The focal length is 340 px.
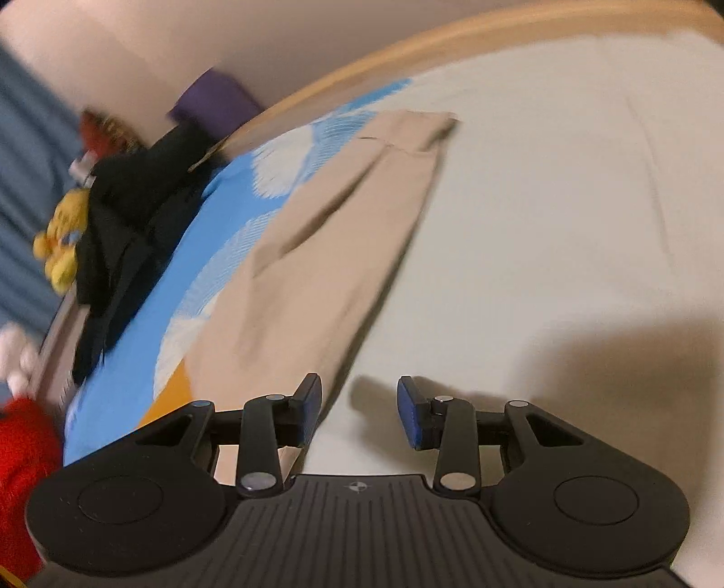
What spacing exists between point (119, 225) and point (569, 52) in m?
0.803

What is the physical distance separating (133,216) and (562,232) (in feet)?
2.361

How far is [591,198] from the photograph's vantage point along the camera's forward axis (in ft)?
0.564

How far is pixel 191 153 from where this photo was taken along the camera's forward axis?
0.587 m

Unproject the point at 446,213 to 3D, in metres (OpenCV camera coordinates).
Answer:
(0.063, -0.066, 0.237)

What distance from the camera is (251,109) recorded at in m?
0.927

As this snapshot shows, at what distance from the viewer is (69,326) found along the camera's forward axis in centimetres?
82.9

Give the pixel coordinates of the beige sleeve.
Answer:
(344, 234)

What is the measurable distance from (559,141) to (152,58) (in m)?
1.363

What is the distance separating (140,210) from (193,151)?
0.163 metres

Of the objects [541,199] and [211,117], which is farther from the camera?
[211,117]

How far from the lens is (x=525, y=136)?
22.7cm

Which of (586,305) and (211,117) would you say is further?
(211,117)

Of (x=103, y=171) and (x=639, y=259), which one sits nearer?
(x=639, y=259)

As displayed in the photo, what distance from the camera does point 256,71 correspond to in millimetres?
827

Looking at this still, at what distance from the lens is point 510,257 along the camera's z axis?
190mm

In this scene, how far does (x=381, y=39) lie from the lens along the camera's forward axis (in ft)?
2.077

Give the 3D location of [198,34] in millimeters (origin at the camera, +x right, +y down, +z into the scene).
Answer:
(-511, -850, 723)
